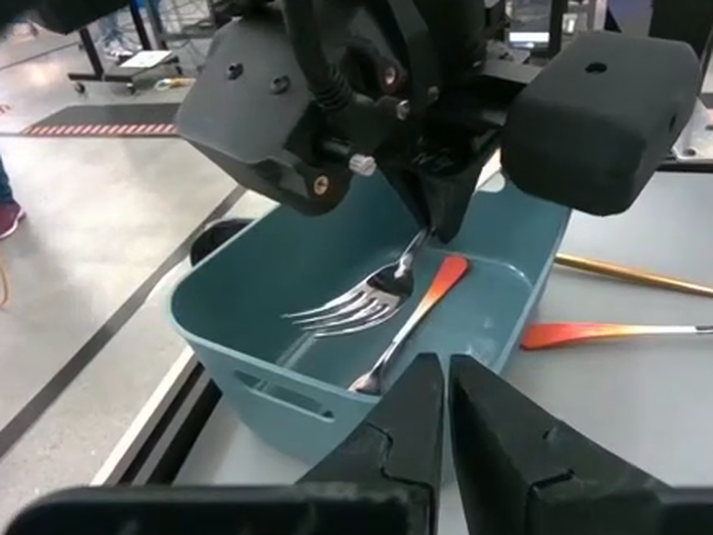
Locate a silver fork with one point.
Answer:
[345,313]

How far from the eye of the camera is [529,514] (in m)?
0.058

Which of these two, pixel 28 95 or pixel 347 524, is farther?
pixel 28 95

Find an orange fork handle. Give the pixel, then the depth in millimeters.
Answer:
(437, 295), 328 millimeters

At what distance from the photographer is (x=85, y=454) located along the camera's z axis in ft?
4.355

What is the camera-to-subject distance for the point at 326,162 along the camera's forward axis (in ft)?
0.453

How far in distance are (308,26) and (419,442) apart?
0.307ft

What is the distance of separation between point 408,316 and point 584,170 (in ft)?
0.635

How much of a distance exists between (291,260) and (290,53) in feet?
0.573

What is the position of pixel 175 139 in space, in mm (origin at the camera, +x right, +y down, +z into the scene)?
(-996, -706, 3037)

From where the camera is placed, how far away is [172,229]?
2205 mm

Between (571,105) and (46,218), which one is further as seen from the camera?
(46,218)

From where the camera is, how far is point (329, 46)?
0.417 ft

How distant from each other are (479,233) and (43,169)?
3.112 m

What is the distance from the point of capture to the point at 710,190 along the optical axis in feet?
1.249

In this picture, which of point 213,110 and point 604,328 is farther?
point 604,328

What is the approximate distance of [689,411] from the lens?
236 mm

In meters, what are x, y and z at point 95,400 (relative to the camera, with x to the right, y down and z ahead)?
(-0.702, 0.359, 1.471)

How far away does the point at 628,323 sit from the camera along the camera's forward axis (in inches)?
11.32
